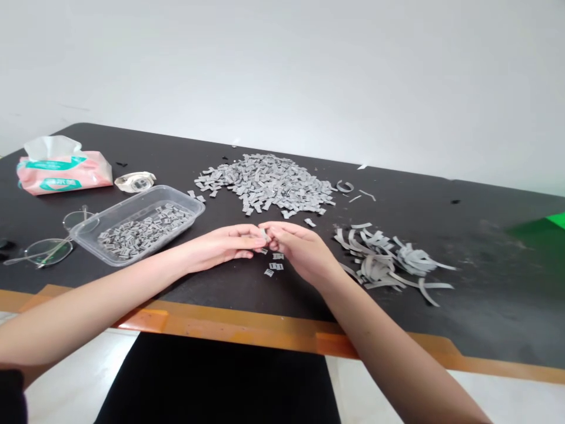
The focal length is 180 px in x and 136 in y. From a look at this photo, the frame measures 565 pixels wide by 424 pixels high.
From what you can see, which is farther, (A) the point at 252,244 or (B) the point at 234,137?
(B) the point at 234,137

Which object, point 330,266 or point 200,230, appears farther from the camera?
point 200,230

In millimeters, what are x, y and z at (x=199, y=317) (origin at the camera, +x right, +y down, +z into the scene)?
(-111, 189, 232)

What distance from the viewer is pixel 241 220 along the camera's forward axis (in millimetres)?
372

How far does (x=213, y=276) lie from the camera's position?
27.9 cm

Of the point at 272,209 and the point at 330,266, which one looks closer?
the point at 330,266

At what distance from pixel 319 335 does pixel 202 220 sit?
0.976ft

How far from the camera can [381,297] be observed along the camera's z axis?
0.35 meters

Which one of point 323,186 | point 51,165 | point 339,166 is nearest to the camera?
point 51,165

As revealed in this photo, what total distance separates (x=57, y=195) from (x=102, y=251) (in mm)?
252

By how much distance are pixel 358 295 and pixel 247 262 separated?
0.529 feet

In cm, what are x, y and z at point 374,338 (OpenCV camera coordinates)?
(10.4, 19.6, 24.5)

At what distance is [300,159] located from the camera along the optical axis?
0.59 metres

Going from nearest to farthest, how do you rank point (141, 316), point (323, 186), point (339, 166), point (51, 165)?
point (141, 316) < point (51, 165) < point (323, 186) < point (339, 166)

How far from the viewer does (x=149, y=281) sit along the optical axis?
0.632ft

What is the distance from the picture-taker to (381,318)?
24.6cm

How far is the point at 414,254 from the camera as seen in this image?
0.42m

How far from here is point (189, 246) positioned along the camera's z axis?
0.22m

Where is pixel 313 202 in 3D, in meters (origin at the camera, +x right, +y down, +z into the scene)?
(0.066, -0.029, 0.457)

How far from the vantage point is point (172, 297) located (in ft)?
0.79

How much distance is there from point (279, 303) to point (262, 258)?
0.09 metres

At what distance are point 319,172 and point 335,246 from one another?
29.6 cm

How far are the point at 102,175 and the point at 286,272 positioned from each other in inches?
17.07
